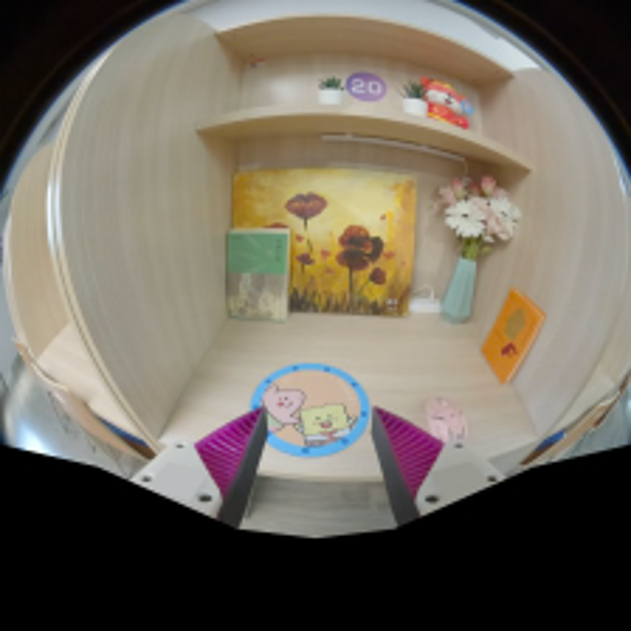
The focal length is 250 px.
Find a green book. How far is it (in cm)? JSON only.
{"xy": [257, 257], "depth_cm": 60.9}
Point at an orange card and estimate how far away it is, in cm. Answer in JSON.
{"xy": [519, 319], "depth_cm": 40.0}
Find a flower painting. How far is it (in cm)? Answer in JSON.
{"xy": [350, 229], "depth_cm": 60.4}
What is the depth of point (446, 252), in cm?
67.7
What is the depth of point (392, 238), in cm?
59.9
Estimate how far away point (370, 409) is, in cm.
41.5
